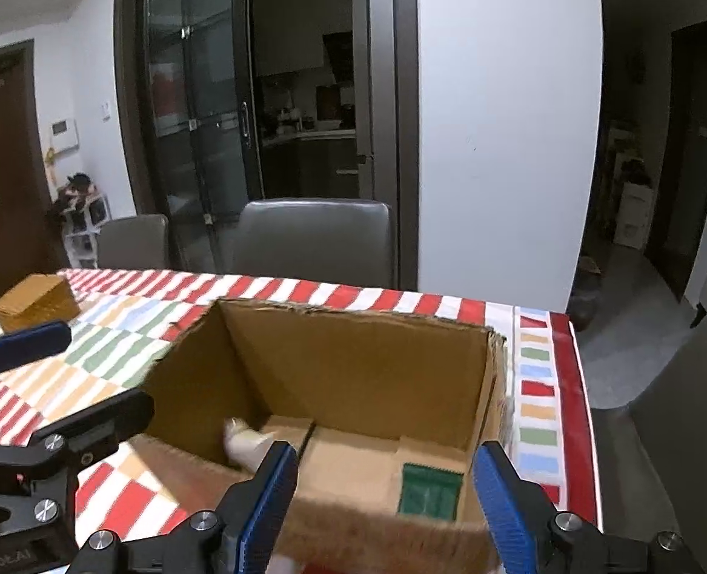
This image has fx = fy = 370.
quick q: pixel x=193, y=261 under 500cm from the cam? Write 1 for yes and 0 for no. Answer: 1
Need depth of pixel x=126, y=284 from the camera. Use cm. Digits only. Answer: 76.7
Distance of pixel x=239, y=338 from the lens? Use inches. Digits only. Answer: 12.7
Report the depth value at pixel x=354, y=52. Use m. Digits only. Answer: 1.355
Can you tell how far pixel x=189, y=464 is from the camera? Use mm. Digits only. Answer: 173
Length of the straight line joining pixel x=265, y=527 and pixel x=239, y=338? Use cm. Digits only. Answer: 25.9
